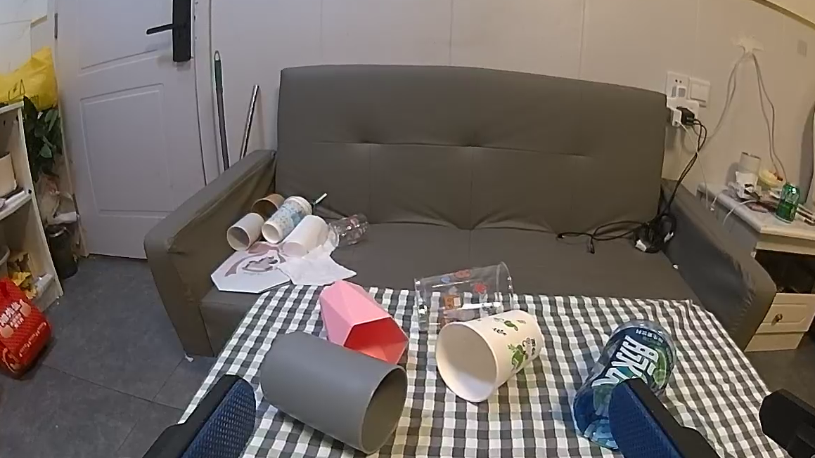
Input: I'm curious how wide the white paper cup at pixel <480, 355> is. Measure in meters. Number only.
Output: 0.061
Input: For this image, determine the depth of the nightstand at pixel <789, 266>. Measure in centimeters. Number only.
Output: 114.3
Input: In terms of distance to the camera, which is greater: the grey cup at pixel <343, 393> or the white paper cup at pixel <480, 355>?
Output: white paper cup
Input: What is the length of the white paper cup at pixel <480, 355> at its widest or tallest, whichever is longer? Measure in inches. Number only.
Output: 3.8
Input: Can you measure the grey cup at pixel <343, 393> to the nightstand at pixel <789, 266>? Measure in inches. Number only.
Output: 62.3
